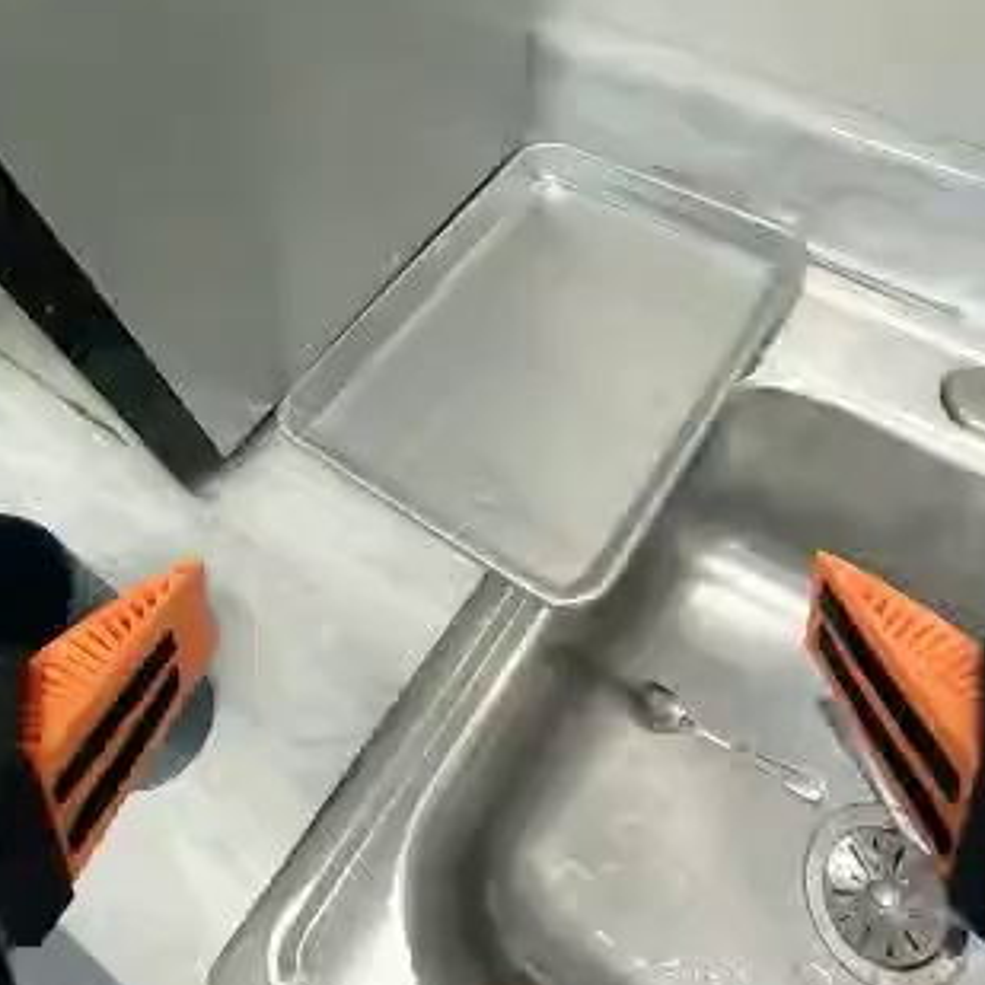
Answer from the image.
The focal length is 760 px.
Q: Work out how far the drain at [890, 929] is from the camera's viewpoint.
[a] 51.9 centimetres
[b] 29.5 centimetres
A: a
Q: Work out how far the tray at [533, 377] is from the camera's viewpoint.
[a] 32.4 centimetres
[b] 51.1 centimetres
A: b
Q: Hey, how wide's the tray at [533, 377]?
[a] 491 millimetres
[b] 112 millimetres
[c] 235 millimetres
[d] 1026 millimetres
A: c
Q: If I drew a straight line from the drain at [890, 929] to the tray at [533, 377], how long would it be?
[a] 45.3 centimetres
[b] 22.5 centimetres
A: a
